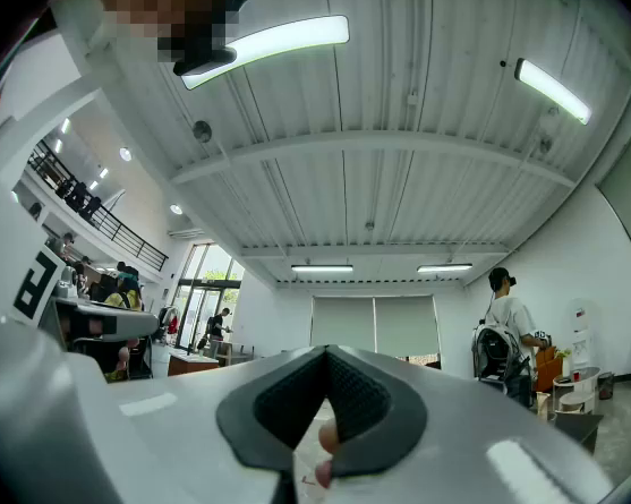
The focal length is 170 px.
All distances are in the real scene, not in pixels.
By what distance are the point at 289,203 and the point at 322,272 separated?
2.090m

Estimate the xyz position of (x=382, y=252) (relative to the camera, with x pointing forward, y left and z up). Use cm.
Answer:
(267.0, -109.1, 0.8)

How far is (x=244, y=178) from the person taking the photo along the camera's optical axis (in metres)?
1.861

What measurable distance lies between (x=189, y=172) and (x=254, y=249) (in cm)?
178.1

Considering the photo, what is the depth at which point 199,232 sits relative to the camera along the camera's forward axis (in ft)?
19.452

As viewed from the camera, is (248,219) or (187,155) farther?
(248,219)

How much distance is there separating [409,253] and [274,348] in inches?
149.82

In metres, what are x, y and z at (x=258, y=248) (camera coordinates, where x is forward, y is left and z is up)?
(3.140, 1.056, 0.069)

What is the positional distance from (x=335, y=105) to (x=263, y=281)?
376.0 cm

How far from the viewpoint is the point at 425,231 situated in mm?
2342

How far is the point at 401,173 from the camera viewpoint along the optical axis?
5.291 ft

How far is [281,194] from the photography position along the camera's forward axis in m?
2.047

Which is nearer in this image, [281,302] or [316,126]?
[316,126]

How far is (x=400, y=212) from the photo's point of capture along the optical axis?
6.861 ft

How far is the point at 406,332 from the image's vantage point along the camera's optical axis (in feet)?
12.057

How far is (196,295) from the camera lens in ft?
17.551

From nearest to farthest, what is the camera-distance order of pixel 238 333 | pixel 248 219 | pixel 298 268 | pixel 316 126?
pixel 316 126 → pixel 248 219 → pixel 298 268 → pixel 238 333

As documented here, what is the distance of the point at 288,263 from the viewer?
3613mm

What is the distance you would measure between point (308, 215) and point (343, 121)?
126.9 cm

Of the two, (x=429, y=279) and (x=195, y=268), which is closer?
(x=429, y=279)

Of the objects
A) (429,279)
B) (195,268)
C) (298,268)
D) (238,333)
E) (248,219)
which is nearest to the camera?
(248,219)

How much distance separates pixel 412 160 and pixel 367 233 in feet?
4.202

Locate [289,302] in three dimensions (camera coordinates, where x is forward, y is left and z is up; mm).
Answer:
(4467, 712, -1366)
